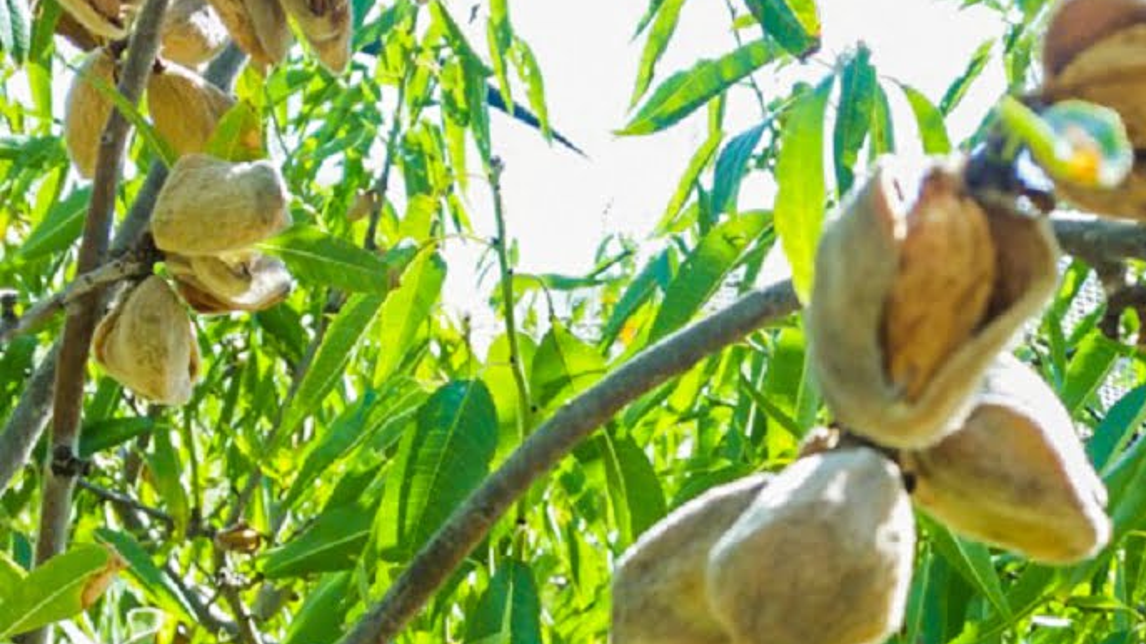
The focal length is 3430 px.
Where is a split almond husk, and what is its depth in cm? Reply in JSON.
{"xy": [919, 297], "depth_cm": 51.0}
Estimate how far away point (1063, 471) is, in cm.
54.4
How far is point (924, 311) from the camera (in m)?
0.51
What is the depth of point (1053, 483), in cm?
54.3
